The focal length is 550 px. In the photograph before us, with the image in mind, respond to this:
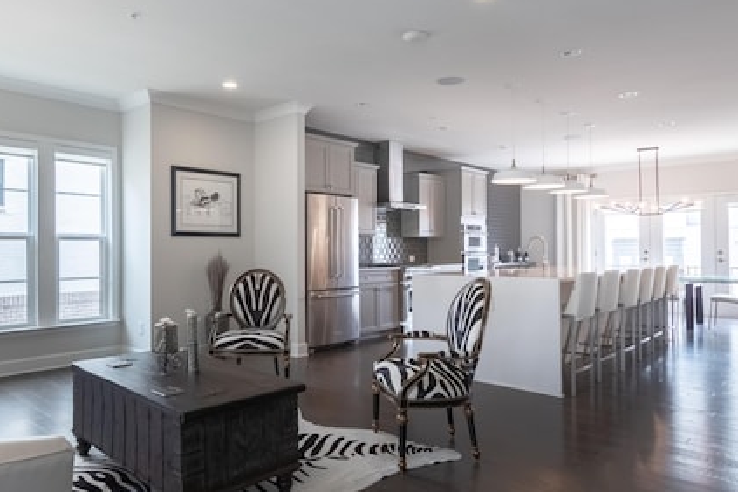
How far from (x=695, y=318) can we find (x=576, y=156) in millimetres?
3113

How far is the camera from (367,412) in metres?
4.04

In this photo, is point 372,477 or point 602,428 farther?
point 602,428

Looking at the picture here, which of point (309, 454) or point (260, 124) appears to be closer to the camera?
point (309, 454)

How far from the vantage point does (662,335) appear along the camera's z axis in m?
7.22

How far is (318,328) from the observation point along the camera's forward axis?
21.2 ft

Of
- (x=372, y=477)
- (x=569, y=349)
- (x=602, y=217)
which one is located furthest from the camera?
(x=602, y=217)

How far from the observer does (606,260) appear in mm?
11499

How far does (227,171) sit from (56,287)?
2.20 metres

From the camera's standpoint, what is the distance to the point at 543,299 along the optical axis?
4732 millimetres

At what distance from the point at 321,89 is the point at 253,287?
82.3 inches

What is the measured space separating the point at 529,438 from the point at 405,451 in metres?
0.93

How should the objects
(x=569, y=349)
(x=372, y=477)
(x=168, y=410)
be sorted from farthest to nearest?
1. (x=569, y=349)
2. (x=372, y=477)
3. (x=168, y=410)

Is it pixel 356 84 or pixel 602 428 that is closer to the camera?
pixel 602 428

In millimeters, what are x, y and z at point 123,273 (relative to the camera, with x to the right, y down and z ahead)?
(-2704, 298, 5727)

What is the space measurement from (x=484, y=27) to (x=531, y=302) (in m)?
2.23

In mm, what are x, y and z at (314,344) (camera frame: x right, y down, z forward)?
(-658, 1178, 6448)

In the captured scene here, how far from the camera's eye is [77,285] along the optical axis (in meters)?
5.41

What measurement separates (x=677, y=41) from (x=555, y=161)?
5.91 meters

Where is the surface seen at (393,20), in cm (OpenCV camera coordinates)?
(15, -156, 392)

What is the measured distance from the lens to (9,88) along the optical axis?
4.86 meters

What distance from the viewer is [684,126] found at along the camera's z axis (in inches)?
304

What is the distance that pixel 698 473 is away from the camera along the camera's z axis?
311cm
